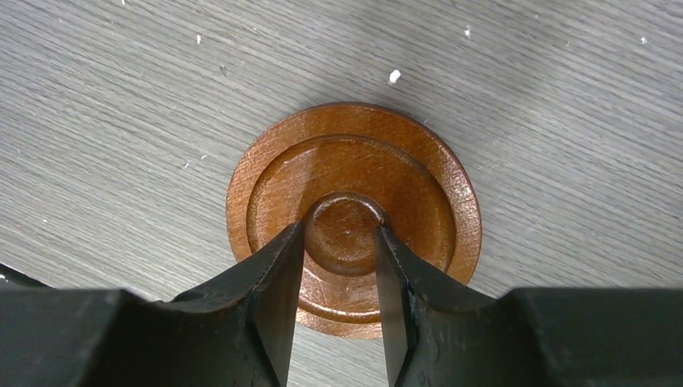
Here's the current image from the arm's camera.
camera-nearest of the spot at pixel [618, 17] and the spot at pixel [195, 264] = the spot at pixel [618, 17]
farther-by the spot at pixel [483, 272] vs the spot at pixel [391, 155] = 2.0 centimetres
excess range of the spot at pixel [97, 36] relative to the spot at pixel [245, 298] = 7.7 centimetres
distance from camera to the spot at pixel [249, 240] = 15.9 centimetres
